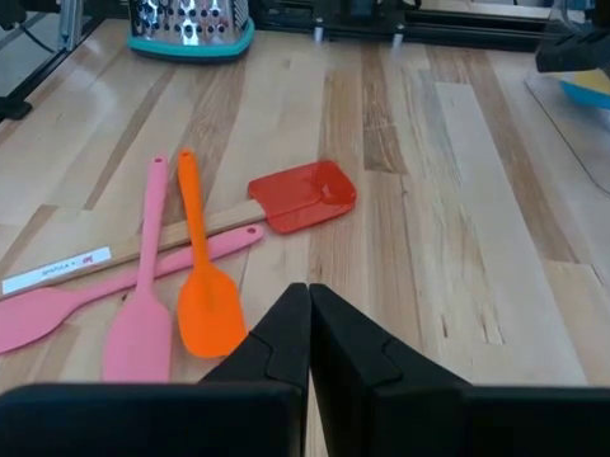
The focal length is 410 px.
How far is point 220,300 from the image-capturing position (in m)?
0.262

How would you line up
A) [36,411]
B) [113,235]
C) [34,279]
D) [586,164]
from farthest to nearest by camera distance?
[586,164] > [113,235] > [34,279] > [36,411]

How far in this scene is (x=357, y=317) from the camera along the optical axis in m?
0.082

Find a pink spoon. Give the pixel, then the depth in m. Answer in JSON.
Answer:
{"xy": [145, 298], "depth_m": 0.262}

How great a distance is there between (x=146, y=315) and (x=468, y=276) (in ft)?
0.744

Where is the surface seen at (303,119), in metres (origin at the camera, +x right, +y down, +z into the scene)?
(-0.003, -0.113, 0.431)

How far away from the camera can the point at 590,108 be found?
49.1 centimetres

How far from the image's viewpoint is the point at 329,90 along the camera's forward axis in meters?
0.476

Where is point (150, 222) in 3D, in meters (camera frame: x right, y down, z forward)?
(-0.115, -0.004, 0.299)

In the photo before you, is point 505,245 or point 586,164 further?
point 586,164

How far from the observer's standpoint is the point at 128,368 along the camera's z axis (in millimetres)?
233

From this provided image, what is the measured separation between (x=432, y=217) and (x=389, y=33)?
330 mm

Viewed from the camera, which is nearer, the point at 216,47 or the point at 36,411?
the point at 36,411

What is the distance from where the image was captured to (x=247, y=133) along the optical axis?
40.8cm

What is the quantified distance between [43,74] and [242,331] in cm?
41.2

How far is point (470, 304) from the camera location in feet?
0.968

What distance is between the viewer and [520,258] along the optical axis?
328 millimetres

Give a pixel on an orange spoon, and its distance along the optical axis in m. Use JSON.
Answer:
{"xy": [203, 286], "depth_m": 0.268}

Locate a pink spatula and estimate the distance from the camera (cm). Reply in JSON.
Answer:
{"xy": [54, 305], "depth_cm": 25.5}

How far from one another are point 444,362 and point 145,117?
0.351 meters

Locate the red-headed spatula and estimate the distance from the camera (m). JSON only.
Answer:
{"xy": [301, 197], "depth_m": 0.343}
